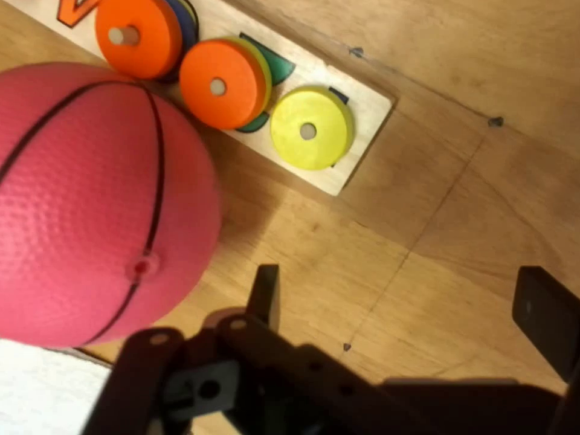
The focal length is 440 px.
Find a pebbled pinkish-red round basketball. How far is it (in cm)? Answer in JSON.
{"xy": [71, 206], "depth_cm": 14.0}
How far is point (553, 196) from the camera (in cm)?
20.1
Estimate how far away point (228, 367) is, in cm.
11.1
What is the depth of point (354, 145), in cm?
20.1
